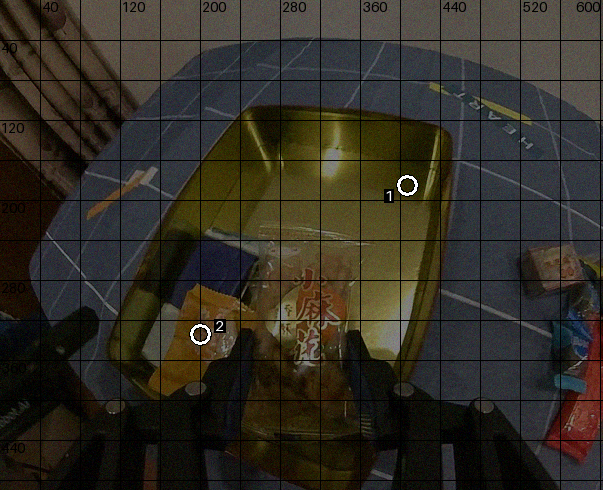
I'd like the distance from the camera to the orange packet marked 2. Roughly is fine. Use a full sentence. The orange packet marked 2 sits 0.14 metres from the camera.
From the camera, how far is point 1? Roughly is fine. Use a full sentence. The distance from the camera to point 1 is 0.21 metres.
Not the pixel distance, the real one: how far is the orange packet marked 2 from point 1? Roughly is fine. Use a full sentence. The straight-line distance between the orange packet marked 2 and point 1 is 0.19 metres.
